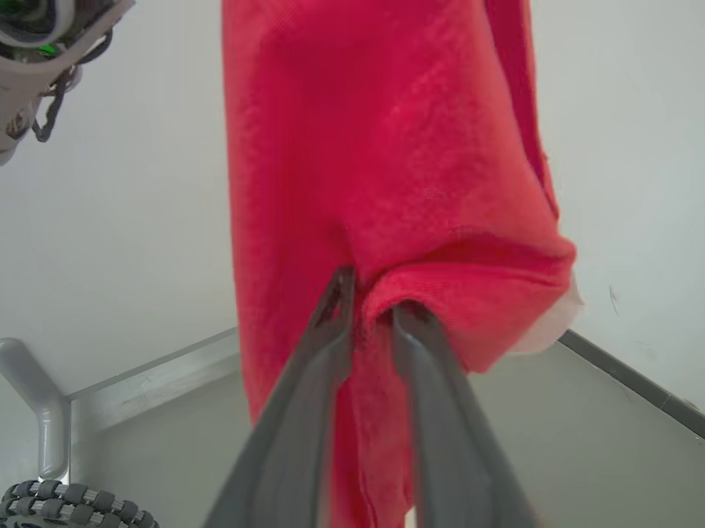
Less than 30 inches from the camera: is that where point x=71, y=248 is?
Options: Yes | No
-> Yes
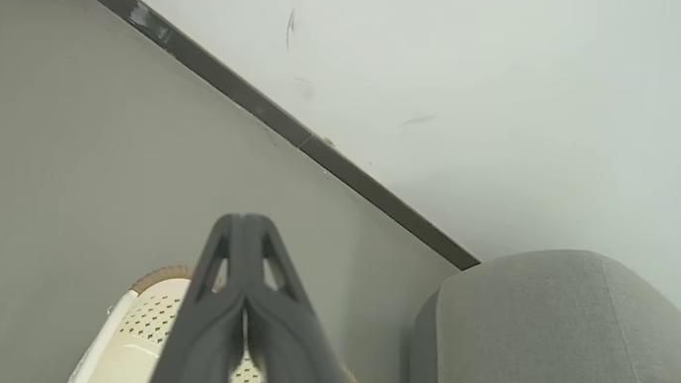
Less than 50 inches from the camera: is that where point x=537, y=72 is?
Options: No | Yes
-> Yes
